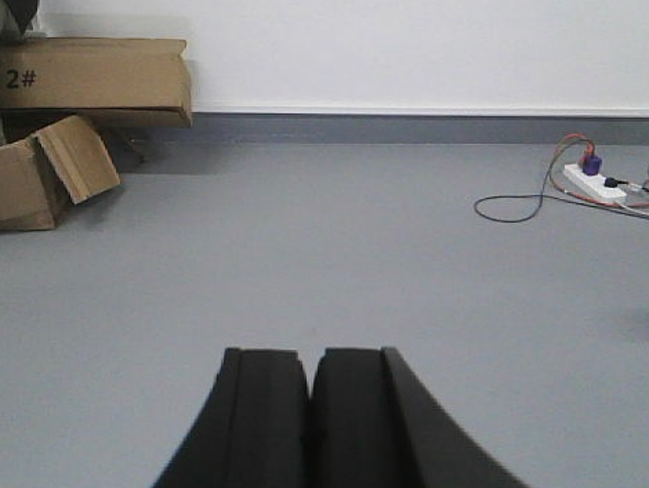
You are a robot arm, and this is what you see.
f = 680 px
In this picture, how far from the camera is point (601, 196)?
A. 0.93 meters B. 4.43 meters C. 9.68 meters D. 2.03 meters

D. 2.03 meters

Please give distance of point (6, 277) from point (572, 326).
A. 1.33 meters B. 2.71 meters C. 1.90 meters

A. 1.33 meters

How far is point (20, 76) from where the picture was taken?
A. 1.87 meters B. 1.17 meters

A. 1.87 meters

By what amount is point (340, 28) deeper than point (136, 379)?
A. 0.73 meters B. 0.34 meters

A. 0.73 meters

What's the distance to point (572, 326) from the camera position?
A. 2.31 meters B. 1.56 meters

B. 1.56 meters

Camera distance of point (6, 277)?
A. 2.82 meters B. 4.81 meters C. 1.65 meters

C. 1.65 meters

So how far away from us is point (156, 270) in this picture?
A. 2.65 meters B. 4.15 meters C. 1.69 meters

C. 1.69 meters

